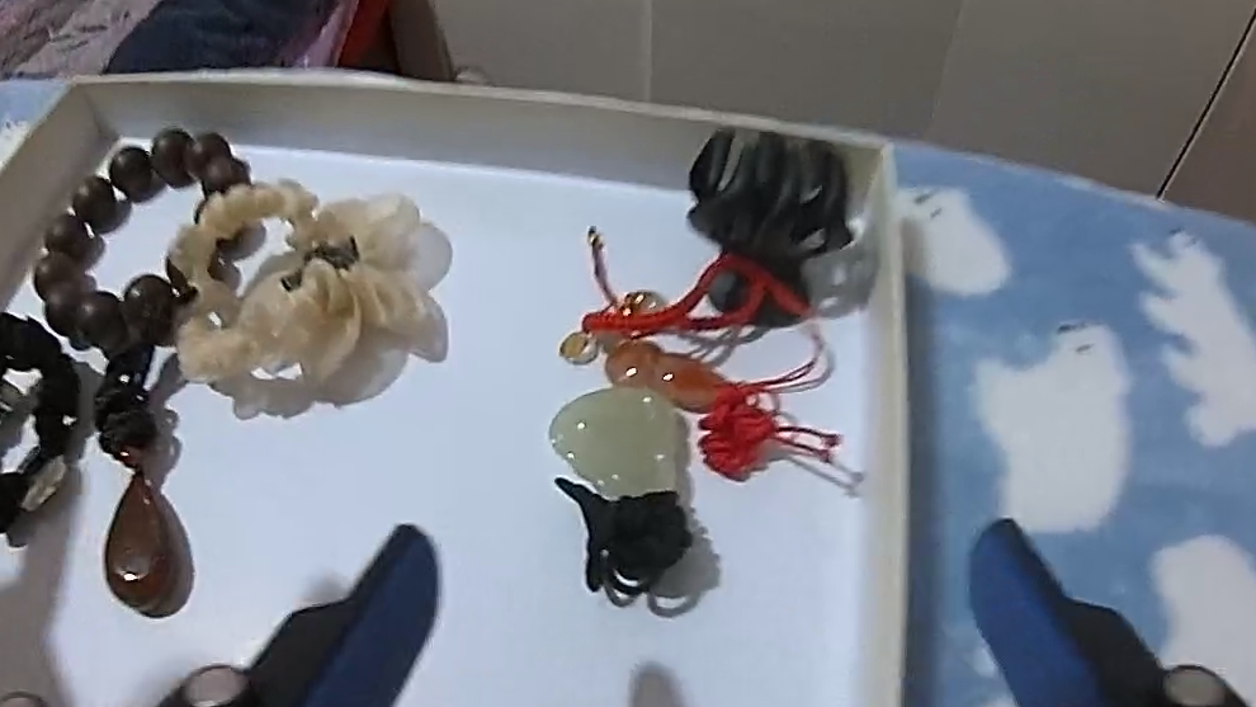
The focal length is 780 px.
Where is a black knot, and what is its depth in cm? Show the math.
Location: (641, 536)
Edge pixels: (587, 542), (684, 513)
Apparent size = sqrt((684 - 587)**2 + (542 - 513)**2) = 101 px
Physical size ~ 2.4 cm
Distance = focal length * physical size / apparent size = 780 * 2.4 / 101 = 18.5 cm
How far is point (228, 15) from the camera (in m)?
0.695
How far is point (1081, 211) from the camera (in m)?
0.273
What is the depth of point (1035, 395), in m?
0.224
